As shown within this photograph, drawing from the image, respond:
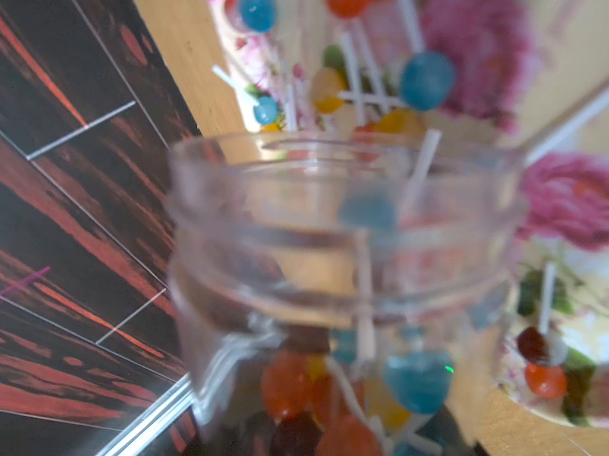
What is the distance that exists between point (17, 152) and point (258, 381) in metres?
0.328

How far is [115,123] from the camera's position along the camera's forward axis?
0.319 metres

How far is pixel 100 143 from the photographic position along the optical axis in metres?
0.318

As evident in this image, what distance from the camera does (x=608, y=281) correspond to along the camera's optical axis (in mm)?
71

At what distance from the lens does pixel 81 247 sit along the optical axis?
1.145 feet

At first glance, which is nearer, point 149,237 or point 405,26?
point 405,26

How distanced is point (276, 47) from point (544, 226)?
116 millimetres

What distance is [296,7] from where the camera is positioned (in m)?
0.103

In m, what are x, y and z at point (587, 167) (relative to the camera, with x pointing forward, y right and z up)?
(0.061, 0.065, 0.013)

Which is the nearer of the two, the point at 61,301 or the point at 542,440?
the point at 542,440

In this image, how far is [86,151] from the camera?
313 millimetres

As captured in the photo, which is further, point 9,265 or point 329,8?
point 9,265

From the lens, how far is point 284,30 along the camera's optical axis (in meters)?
0.115

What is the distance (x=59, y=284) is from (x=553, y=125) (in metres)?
0.448

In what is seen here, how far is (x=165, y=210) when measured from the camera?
0.392 m

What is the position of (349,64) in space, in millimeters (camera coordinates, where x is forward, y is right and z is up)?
(99, 16, 52)

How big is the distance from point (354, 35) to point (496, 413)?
0.682ft

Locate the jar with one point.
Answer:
(344,253)
